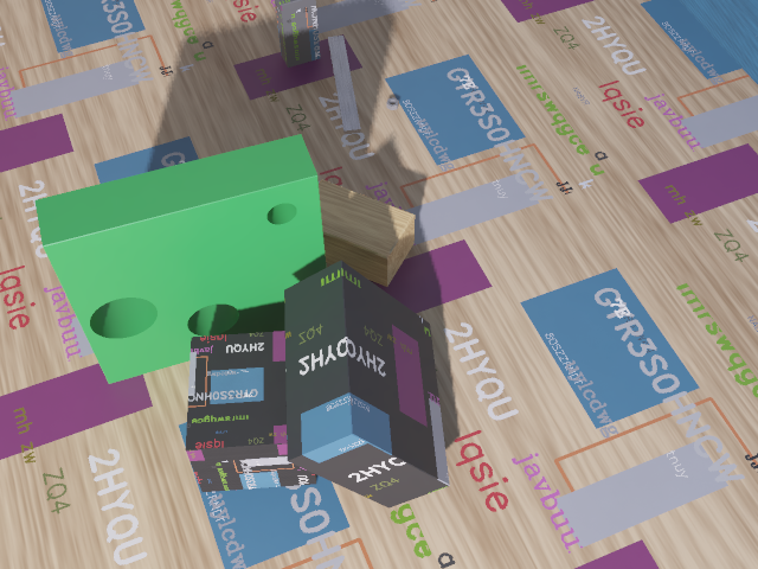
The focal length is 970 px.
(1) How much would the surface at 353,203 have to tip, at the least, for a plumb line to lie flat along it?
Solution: Roughly 90 deg.
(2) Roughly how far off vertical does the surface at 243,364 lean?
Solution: Roughly 90 deg.
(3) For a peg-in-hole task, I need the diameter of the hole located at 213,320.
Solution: Roughly 36 millimetres.
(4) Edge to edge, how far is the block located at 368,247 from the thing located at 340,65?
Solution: Roughly 83 millimetres.
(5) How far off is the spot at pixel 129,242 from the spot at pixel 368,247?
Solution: Roughly 189 millimetres.
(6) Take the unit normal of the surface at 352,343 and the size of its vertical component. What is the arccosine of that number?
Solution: Roughly 52 deg.
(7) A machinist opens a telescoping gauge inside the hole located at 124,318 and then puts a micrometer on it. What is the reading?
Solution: Roughly 43 millimetres.
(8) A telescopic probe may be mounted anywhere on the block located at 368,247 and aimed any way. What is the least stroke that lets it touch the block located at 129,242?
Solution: Roughly 18 millimetres.
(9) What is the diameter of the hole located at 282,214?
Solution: Roughly 19 millimetres.
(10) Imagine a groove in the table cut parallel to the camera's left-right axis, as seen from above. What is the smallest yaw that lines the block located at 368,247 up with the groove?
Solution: Roughly 27 deg.
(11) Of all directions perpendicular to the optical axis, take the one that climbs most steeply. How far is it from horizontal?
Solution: Roughly 36 deg.
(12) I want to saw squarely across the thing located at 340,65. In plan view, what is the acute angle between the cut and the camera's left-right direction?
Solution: Roughly 7 deg.
